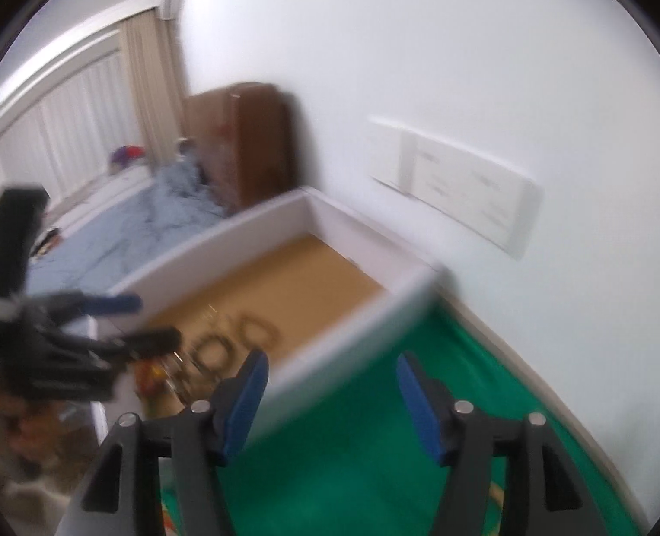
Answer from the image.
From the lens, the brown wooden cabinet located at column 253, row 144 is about 51cm away.
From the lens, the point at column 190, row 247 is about 41cm away.
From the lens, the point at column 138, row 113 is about 179cm away.
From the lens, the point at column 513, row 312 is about 27cm away.
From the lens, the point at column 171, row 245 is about 93cm away.
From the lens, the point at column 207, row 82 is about 108cm away.
